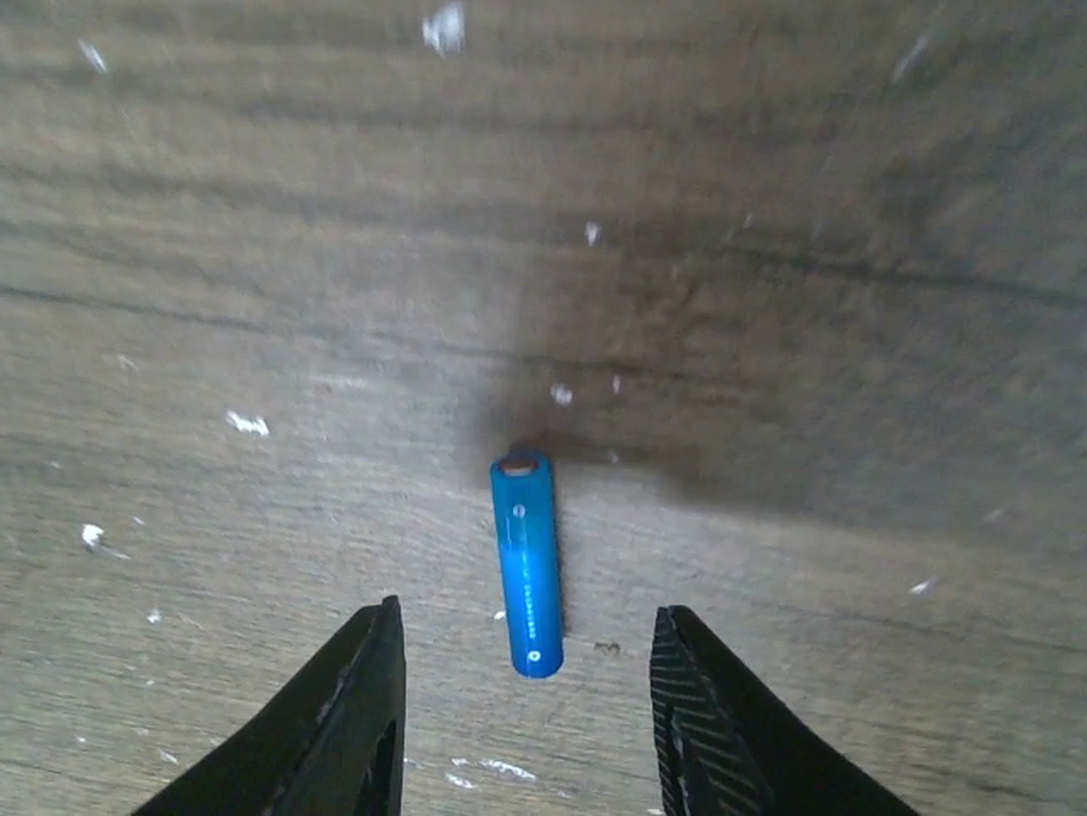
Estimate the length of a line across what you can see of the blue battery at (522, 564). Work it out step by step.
True span ≈ 1.1 cm
Edges: (499, 566), (558, 562)
Span in pixels = √((558 − 499)² + (566 − 562)²) = 59 px
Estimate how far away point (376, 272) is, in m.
0.109
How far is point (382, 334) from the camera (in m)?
0.113
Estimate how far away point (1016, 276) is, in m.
0.093
